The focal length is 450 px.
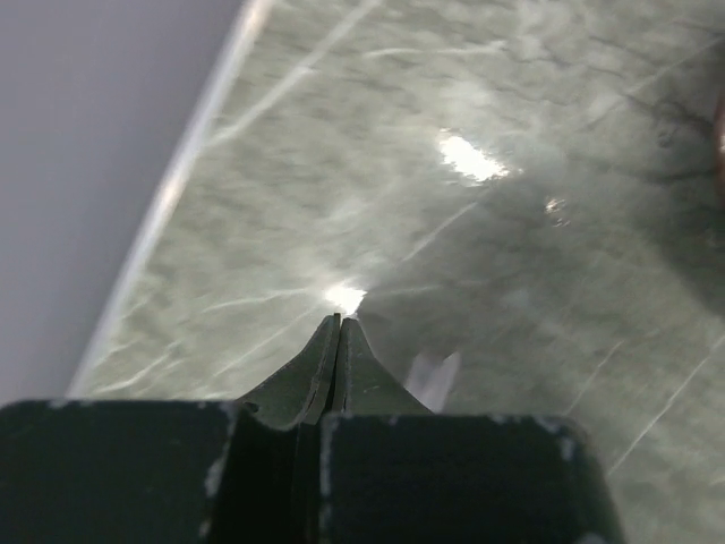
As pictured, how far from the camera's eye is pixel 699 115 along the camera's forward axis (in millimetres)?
127

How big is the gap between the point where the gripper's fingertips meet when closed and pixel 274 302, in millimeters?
39

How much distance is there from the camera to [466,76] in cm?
14.4

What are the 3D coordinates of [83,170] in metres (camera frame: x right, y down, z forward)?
(-0.108, -0.040, 0.170)

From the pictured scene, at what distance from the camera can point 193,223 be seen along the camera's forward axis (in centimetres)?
18.1

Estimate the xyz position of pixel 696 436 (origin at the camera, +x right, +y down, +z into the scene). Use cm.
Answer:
(10.6, 5.1, 13.9)

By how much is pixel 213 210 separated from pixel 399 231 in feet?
0.250

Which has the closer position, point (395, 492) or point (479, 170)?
point (395, 492)

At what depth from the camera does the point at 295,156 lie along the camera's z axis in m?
0.165

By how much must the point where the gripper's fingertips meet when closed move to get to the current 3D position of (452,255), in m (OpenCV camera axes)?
(0.037, -0.024, 0.004)

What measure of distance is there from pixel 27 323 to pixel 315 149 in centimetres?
14.8

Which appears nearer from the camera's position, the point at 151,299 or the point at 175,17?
the point at 175,17

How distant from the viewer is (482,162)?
14.6 centimetres

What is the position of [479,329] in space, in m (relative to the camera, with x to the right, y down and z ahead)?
(0.041, 0.019, 0.153)

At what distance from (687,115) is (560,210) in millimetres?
43

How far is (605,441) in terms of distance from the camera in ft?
0.480

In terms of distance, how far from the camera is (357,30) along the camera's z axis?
15.2 centimetres

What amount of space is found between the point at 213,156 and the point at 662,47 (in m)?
0.155

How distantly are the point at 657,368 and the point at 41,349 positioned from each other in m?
0.251

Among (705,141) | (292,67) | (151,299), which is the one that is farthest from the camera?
(151,299)

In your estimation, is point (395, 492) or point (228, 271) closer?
point (395, 492)

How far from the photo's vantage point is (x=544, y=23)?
135mm

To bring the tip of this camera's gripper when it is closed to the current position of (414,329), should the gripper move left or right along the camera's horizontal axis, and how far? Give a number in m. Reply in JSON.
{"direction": "right", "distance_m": 0.025}

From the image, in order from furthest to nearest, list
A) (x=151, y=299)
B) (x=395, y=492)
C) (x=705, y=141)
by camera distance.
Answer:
1. (x=151, y=299)
2. (x=705, y=141)
3. (x=395, y=492)

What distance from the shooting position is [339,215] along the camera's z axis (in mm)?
163

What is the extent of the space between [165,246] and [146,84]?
64 millimetres

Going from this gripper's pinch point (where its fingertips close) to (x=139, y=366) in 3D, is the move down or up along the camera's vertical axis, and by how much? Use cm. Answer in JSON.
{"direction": "down", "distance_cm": 2.4}
